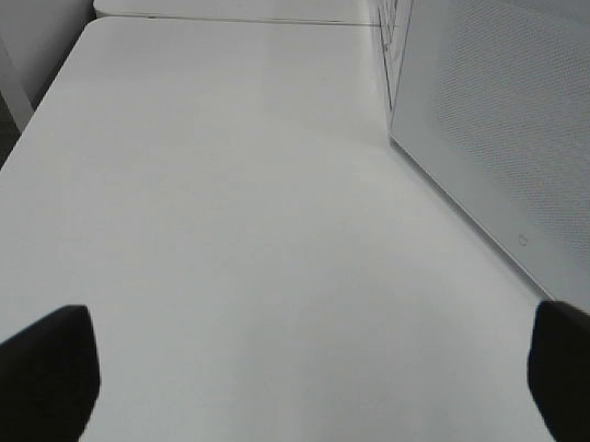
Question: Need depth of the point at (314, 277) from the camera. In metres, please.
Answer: 0.401 m

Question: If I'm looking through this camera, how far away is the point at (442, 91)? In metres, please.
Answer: 0.413 m

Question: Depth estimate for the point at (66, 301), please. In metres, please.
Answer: 0.391 m

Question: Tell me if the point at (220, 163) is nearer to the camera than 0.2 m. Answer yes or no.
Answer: no

